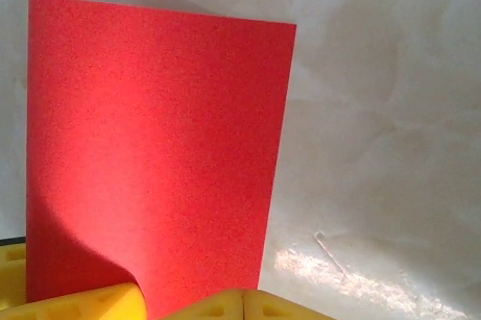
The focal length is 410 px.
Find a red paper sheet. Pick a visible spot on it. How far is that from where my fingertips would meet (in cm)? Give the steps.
Where the fingertips would meet: at (241, 311), depth ≈ 9.3 cm
Red paper sheet: at (157, 105), depth ≈ 12.4 cm
Forward = object depth - fingertip depth = 12.4 - 9.3 = 3.1 cm
Right of the fingertips ≈ -2.5 cm
Down from the fingertips ≈ -5.1 cm
Distance = √(forward² + right² + down²) = √(3.1² + (-2.5)² + (-5.1)²) = 6.5 cm
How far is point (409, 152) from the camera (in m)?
0.10
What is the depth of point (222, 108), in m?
0.12
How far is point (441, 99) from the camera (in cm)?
9.3
